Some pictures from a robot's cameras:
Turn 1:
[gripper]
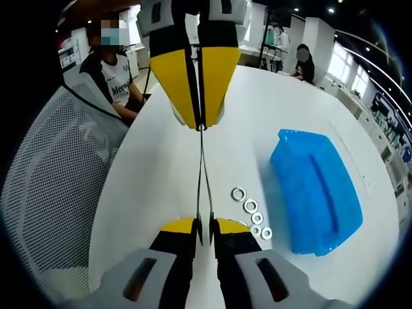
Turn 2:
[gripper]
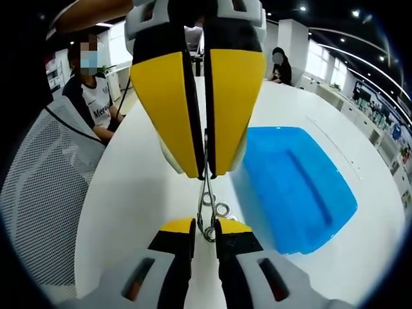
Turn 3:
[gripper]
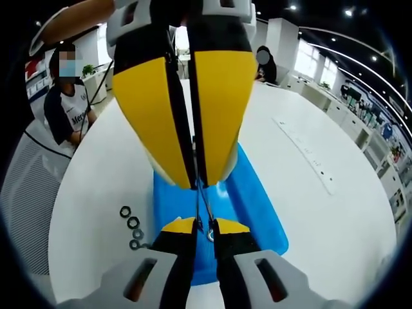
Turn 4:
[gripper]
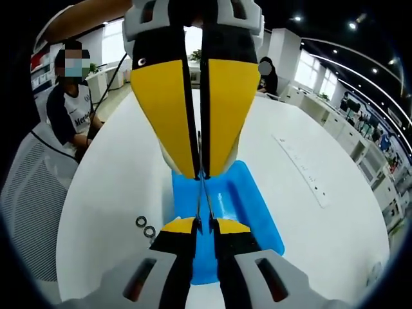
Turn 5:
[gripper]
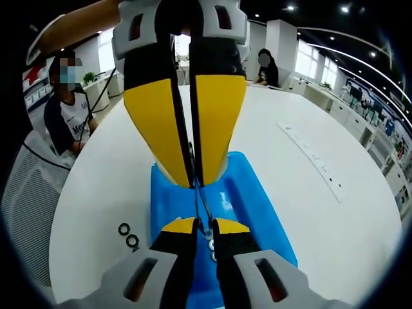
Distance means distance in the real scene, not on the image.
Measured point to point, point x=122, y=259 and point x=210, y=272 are 11.1 cm apart.
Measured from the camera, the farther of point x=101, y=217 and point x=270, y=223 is point x=101, y=217.
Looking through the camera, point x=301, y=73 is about 311.9 cm away.
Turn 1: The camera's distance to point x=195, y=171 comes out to 18.3 cm.
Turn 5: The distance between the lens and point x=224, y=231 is 8.1 cm.
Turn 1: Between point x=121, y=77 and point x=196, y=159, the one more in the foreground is point x=196, y=159.
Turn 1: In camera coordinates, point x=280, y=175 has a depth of 17.0 cm.
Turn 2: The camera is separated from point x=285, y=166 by 19.8 cm.
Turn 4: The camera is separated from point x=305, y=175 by 30.2 cm.
